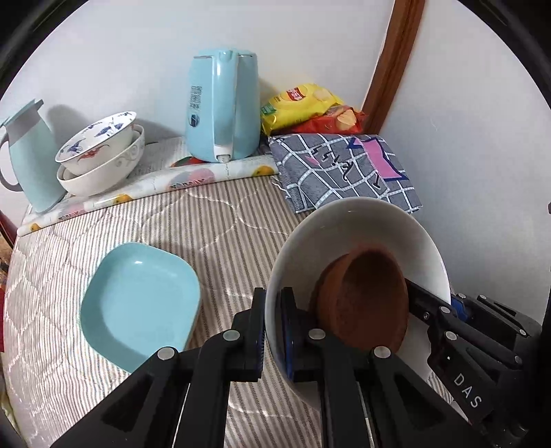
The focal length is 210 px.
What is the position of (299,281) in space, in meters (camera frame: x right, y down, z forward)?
(0.016, 0.024, 0.123)

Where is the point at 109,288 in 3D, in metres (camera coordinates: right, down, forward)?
(-0.201, 0.060, 0.200)

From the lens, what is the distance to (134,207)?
29.4 centimetres

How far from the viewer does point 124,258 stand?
8.57 inches

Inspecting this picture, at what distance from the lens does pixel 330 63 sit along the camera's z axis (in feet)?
1.223

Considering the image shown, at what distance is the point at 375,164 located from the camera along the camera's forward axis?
0.349 meters

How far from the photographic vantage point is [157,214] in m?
0.293

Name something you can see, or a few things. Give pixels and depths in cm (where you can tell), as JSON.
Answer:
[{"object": "white plate", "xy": [362, 227], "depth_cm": 13.0}, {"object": "pale blue jug", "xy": [29, 155]}, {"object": "brown saucer", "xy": [365, 300], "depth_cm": 12.2}, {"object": "blue square plate", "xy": [141, 303], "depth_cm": 20.6}, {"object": "striped cover", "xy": [224, 221], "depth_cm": 30.3}]

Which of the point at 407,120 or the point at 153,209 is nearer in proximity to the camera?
the point at 153,209

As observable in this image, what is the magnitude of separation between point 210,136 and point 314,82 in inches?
12.64

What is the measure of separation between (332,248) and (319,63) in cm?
49.8

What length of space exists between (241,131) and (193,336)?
1.037 ft

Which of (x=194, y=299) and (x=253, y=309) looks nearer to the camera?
(x=253, y=309)

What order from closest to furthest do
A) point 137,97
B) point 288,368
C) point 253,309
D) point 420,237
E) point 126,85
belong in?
1. point 288,368
2. point 253,309
3. point 420,237
4. point 126,85
5. point 137,97

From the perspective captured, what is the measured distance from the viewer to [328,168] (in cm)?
33.0

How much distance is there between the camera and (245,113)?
0.304 meters

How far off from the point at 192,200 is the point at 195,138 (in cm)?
11.5

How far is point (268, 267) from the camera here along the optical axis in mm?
273
